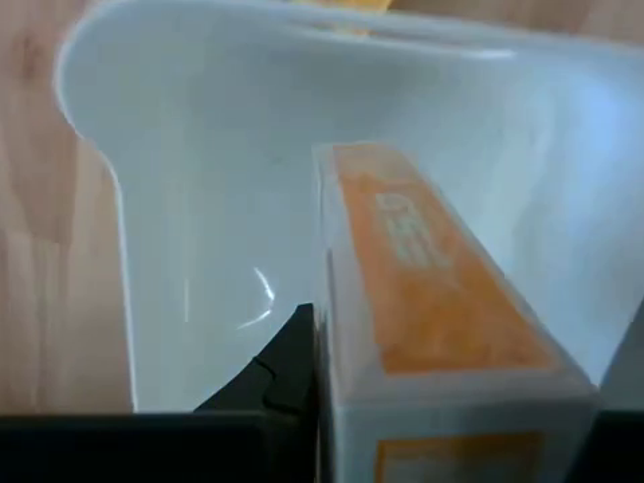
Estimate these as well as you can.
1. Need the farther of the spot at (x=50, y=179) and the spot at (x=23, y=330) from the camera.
spot at (x=23, y=330)
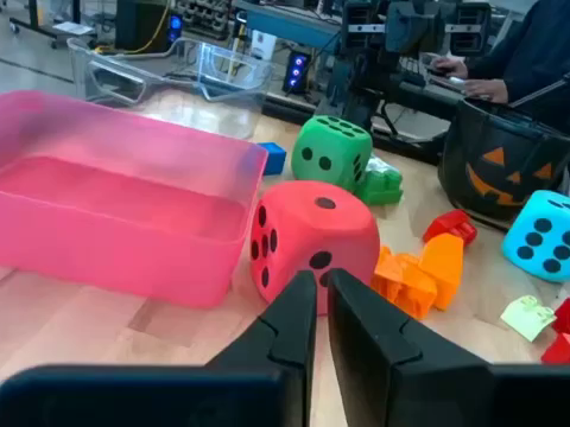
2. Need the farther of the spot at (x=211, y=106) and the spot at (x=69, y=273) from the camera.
spot at (x=211, y=106)
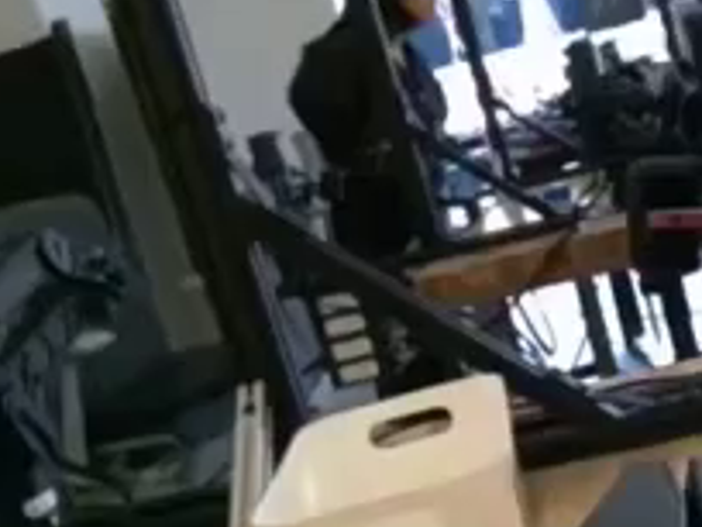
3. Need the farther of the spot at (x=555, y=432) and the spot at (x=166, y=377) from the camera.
spot at (x=166, y=377)
